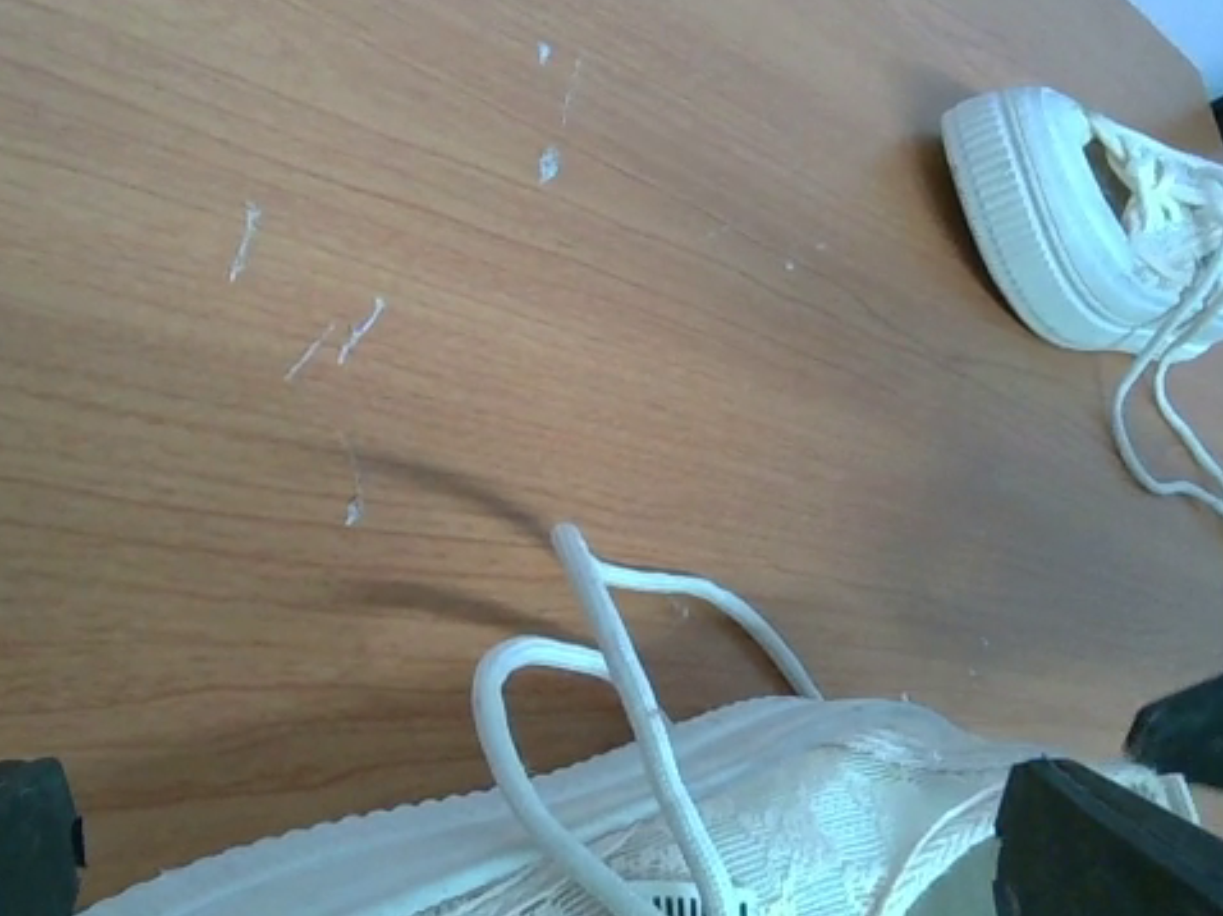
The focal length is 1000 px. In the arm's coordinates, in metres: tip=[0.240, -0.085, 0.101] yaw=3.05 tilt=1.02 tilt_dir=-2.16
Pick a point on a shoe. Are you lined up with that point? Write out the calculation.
Shoe: pixel (756, 884)
Going straight down, the gripper lands at: (203, 847)
Offset right in the image ≈ 0.068 m
Offset up in the image ≈ -0.005 m
Image right, in the arm's axes = (cos(yaw), sin(yaw)) = (cos(3.05), sin(3.05)) = (-0.996, 0.091)
Image up, in the arm's axes = (-sin(yaw), cos(yaw)) = (-0.091, -0.996)
Move = offset right × image right + offset up × image up = 0.068 × (-0.996, 0.091) + (-0.005) × (-0.091, -0.996) = (-0.067, 0.011) m
New position = tip + move = (0.240, -0.085) + (-0.067, 0.011) = (0.173, -0.074) m
Distance to move = √((-0.067)² + 0.011²) = 0.068 m
Lined up (within 0.02 m)? 0.068 ≥ 0.02, so no
